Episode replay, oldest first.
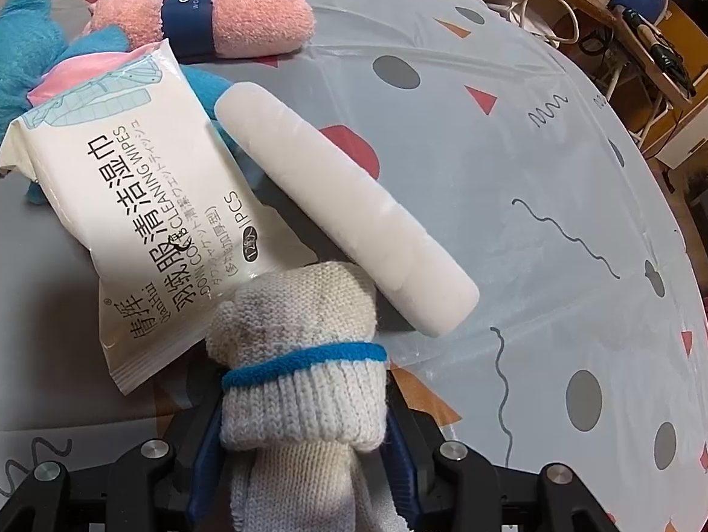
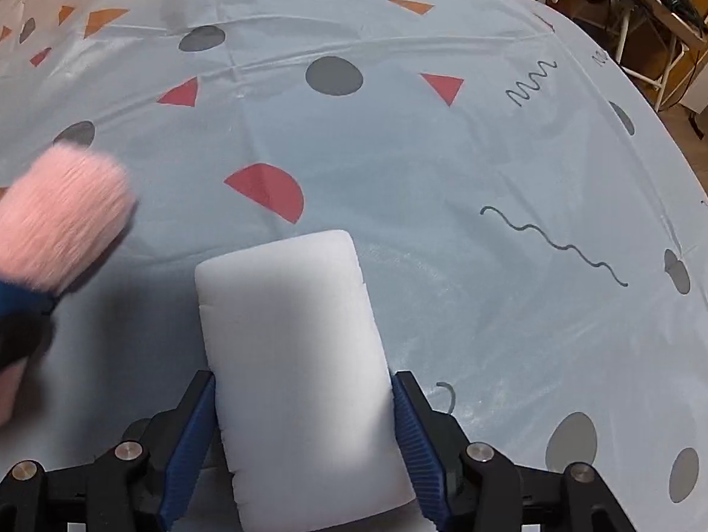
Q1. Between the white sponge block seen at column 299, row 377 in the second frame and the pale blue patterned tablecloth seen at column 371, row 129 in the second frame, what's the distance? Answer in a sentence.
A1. The 3D distance between the white sponge block seen at column 299, row 377 in the second frame and the pale blue patterned tablecloth seen at column 371, row 129 in the second frame comes to 122 mm.

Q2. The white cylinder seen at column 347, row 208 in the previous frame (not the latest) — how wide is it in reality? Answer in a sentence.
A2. The white cylinder seen at column 347, row 208 in the previous frame (not the latest) is roughly 21 mm across.

